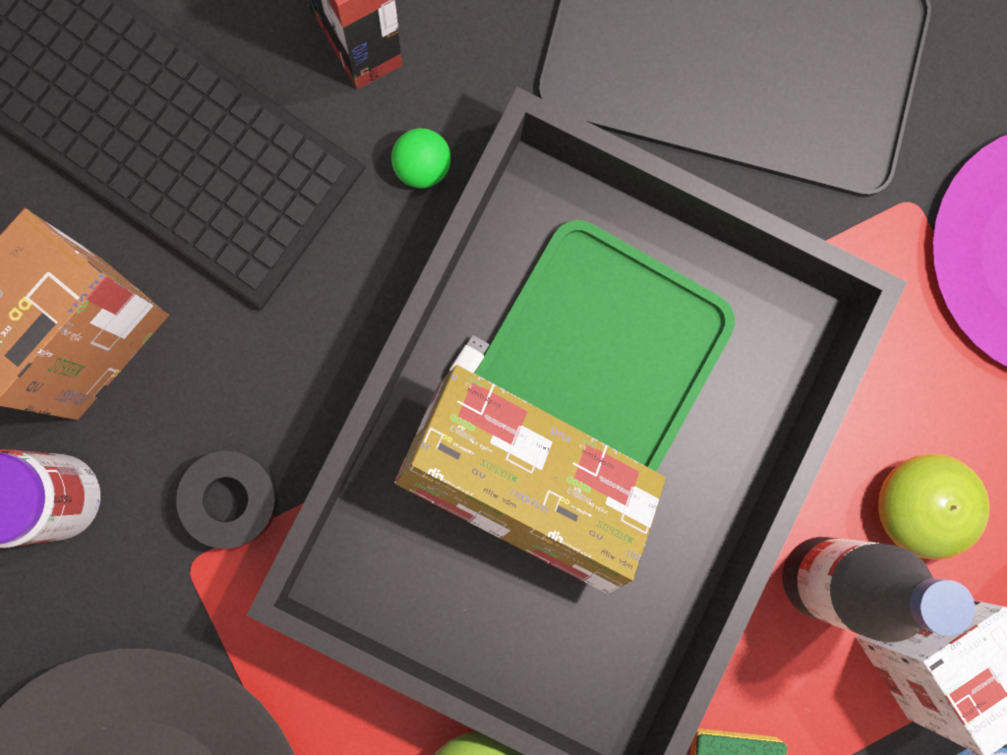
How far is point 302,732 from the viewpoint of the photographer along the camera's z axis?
2.932 ft

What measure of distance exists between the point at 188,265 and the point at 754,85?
443 mm

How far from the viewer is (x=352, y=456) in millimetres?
857

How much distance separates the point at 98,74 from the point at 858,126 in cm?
56.3

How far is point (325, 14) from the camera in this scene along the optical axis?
0.860m

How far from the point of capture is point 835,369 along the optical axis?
0.884 meters

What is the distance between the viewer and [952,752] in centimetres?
91.4

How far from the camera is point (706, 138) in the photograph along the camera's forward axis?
943mm

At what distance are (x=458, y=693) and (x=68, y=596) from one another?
0.949 feet

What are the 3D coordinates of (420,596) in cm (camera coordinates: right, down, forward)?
(-6.0, 15.7, 90.3)

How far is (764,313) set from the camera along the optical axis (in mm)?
932

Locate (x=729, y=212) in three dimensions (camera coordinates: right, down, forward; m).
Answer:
(0.155, -0.113, 0.863)

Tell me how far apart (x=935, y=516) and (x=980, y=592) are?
106 mm

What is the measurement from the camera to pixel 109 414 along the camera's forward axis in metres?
0.909

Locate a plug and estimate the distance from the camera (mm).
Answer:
(471, 354), 904 mm

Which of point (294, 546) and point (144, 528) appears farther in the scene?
point (144, 528)
